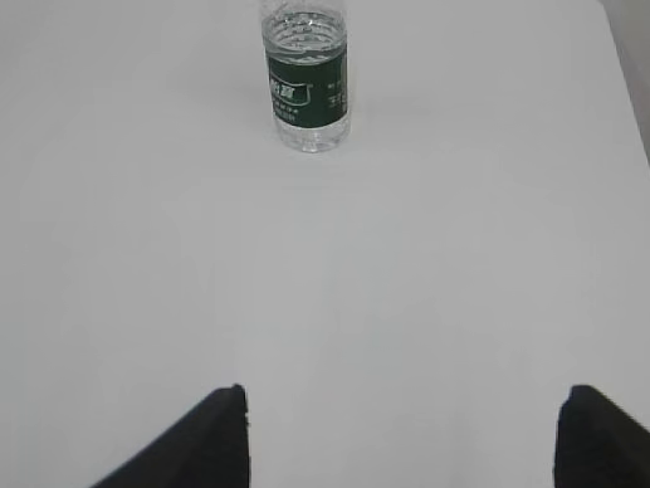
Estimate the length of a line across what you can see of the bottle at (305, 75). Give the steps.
Real span: about 5.6 cm
Endpoints: (268, 77), (347, 74)
Apparent span = sqrt((347 - 268)^2 + (77 - 74)^2) = 79 px
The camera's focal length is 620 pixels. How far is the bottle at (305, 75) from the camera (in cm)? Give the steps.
Distance = focal length * real span / apparent span = 620 * 5.6 / 79 = 43.9 cm
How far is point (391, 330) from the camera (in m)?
0.396
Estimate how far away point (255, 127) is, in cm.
50.1
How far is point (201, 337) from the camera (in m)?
0.381
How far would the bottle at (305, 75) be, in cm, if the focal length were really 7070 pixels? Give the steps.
Distance = focal length * real span / apparent span = 7070 * 5.6 / 79 = 501.2 cm
